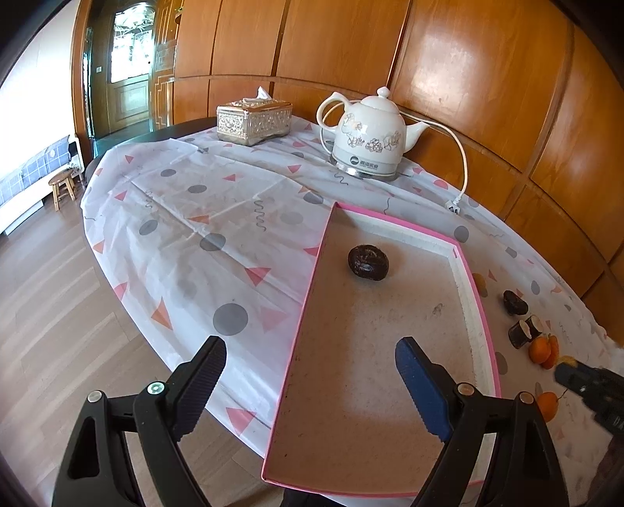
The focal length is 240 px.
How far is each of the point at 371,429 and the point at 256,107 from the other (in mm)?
603

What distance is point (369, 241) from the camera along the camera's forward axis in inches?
11.75

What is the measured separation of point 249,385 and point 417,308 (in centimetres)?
18.2

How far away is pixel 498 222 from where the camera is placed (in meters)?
0.431

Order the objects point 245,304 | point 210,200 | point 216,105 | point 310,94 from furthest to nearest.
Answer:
point 216,105, point 310,94, point 210,200, point 245,304

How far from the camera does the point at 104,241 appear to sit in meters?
0.239

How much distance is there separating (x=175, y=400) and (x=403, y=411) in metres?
0.168

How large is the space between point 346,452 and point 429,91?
25.69 inches

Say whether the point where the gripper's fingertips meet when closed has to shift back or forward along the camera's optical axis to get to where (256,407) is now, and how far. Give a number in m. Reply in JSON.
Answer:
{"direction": "forward", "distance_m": 0.029}

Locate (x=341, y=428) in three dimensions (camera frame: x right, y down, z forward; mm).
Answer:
(22, 113, 145)

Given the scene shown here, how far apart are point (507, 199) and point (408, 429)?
0.557 metres

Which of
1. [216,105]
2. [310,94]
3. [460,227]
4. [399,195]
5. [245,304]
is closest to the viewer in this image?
[245,304]

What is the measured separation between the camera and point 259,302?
21.1 cm

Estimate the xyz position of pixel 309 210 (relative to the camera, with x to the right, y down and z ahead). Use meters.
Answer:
(-0.001, -0.087, 0.332)

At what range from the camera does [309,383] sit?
0.166 metres

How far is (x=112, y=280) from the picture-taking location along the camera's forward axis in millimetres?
216

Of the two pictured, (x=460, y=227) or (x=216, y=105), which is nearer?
(x=460, y=227)

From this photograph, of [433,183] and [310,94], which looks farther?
[310,94]

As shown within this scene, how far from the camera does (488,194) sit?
1.433ft

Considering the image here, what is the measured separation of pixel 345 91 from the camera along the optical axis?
1.668 feet

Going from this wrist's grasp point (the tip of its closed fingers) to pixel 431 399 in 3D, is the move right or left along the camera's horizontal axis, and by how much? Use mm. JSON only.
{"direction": "right", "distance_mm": 44}

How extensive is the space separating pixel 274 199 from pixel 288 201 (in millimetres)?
20

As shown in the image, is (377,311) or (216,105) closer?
(377,311)

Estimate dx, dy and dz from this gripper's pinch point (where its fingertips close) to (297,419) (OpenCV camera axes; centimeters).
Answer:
(-0.8, 6.9, 1.5)

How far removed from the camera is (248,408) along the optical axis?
6.27 inches

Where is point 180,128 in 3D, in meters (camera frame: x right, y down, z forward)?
(-0.409, -0.453, 0.577)

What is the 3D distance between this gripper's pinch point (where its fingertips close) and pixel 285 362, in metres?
0.063
